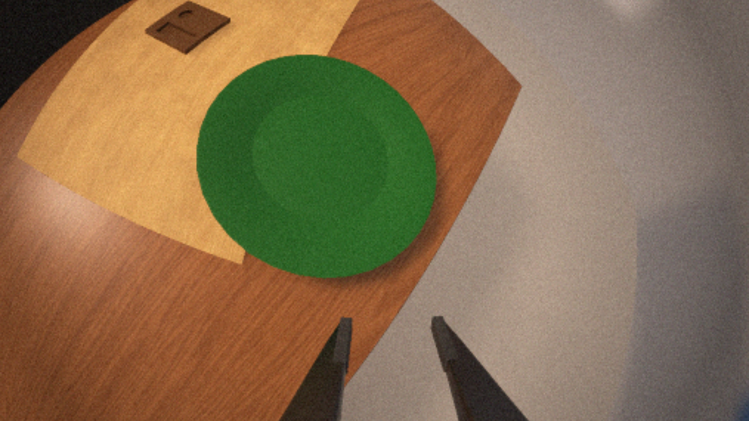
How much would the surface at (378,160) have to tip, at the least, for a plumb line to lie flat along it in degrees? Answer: about 90 degrees
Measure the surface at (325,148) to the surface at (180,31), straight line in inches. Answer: about 11 inches
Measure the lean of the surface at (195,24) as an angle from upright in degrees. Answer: about 87 degrees
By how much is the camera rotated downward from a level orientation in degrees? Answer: about 61 degrees
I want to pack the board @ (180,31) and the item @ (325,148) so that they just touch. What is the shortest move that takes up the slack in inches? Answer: about 4 inches
